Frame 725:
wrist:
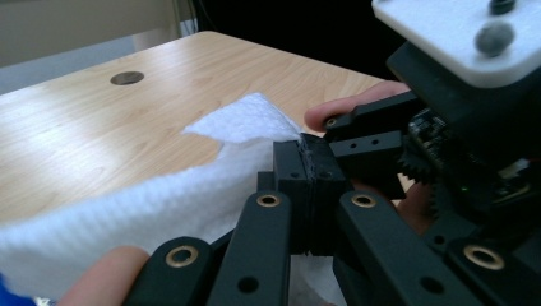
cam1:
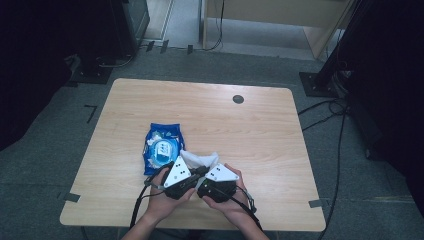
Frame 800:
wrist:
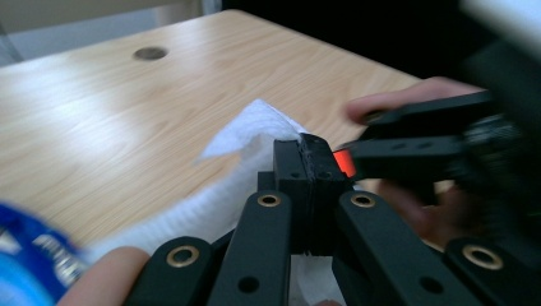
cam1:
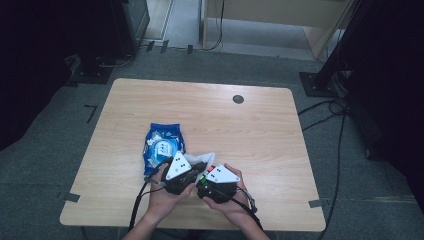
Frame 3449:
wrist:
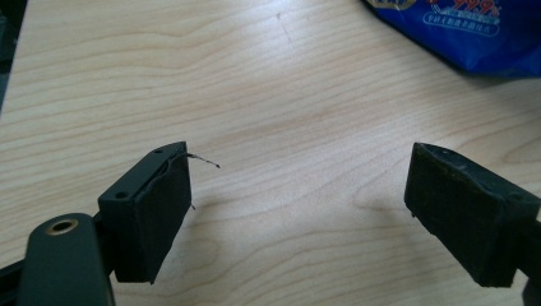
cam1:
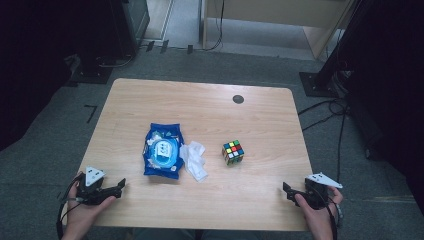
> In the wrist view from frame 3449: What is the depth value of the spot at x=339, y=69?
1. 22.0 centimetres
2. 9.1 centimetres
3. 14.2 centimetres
3
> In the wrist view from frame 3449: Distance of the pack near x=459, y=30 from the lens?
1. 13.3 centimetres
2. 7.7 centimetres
1
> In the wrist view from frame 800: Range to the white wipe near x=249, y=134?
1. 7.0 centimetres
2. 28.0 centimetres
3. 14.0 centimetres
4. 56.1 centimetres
3
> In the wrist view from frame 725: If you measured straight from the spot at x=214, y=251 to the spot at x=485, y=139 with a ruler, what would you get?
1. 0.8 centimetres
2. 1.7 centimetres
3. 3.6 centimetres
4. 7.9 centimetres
4
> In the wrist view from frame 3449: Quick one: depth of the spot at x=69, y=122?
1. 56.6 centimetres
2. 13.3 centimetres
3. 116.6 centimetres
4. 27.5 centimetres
2
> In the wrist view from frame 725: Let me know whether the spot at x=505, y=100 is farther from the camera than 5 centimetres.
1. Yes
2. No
1
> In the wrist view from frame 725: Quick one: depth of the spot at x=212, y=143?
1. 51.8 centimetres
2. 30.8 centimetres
2
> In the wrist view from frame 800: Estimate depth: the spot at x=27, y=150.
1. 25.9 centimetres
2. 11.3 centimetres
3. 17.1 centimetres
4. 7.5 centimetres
1
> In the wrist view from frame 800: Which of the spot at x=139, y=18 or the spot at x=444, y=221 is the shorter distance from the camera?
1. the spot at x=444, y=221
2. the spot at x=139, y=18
1
